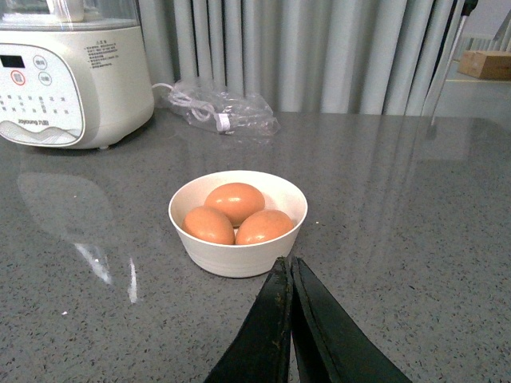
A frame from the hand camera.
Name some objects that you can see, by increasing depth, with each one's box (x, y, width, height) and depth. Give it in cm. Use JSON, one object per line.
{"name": "white bowl", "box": [168, 170, 139, 108], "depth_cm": 24.1}
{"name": "brown egg", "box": [236, 210, 58, 35], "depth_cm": 25.3}
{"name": "brown egg", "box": [181, 206, 54, 39], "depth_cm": 25.6}
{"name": "brown egg", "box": [204, 183, 61, 44], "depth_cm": 28.9}
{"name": "white kitchen appliance", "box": [0, 0, 154, 148], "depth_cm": 39.6}
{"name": "clear plastic bag", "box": [153, 77, 127, 59], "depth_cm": 58.4}
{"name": "white cable", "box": [152, 83, 64, 39], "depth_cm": 58.6}

